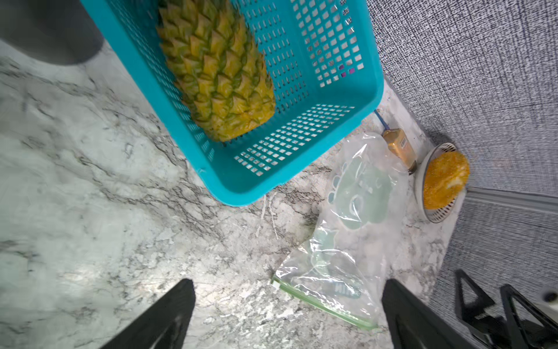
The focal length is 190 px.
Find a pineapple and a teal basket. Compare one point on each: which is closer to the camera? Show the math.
Pineapple: at (216, 61), depth ≈ 17.5 cm
Teal basket: at (314, 37), depth ≈ 29.0 cm
Comparison: 17.5 < 29.0
Answer: pineapple
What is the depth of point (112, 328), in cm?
23.9
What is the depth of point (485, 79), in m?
0.376
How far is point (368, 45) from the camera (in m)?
0.251
